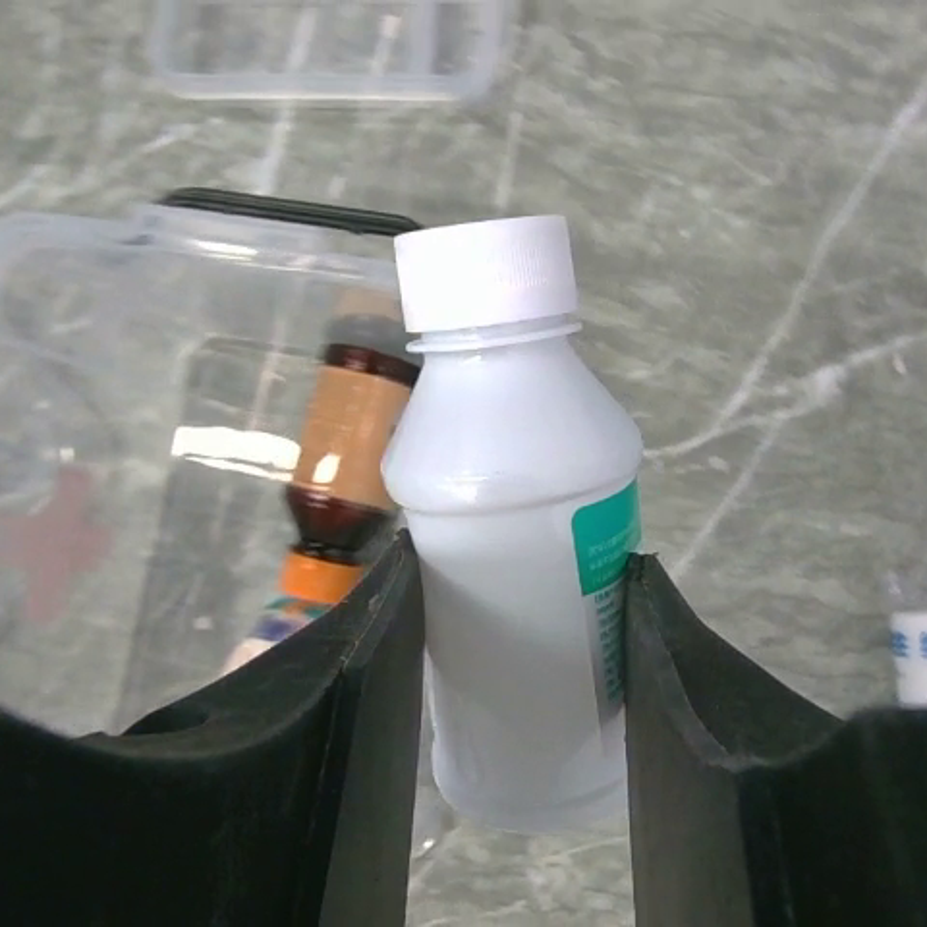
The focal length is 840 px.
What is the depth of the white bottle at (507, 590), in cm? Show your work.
Physical size ≈ 9.9 cm
Opposite edges: (498, 828), (523, 218)
Size in pixels = √((523 − 498)² + (828 − 218)²) = 611 px
Depth = focal length × physical size / size in pixels = 840 × 9.9 / 611 = 13.6 cm
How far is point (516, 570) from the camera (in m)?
0.13
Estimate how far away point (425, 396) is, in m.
0.13
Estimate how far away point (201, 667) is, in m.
0.36
